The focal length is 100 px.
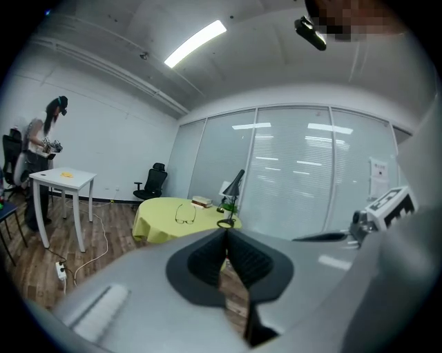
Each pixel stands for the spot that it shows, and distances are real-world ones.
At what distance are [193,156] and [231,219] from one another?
160.8cm

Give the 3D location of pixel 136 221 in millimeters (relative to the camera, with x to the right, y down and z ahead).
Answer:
(-644, 341, 599)

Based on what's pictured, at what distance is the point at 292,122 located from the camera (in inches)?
47.47

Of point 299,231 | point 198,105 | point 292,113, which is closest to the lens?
point 299,231

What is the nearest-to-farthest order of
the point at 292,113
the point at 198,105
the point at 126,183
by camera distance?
the point at 292,113 → the point at 126,183 → the point at 198,105

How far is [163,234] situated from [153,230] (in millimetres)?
74

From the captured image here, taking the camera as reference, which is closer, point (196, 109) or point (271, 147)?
point (271, 147)

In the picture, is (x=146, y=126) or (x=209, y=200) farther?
(x=146, y=126)

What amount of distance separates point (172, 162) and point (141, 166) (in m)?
0.813

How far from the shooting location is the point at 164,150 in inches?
105.82

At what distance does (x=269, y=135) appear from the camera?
1361 mm

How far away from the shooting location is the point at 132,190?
2.130 m

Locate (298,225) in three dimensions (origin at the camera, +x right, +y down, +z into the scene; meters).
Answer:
(0.880, 0.587, 0.989)

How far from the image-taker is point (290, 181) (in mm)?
1131

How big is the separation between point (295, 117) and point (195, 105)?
2.526 meters

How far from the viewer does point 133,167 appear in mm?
2106

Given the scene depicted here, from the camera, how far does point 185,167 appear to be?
221.0 centimetres

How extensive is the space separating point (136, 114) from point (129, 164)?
125.2 cm

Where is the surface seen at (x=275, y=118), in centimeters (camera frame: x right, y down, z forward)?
(78.3, -85.2, 134.2)

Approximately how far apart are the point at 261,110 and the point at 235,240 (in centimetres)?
189.9

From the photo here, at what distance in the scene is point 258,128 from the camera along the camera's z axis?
1.470 meters

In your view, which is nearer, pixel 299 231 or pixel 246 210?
pixel 299 231

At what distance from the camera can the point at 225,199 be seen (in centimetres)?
127.6
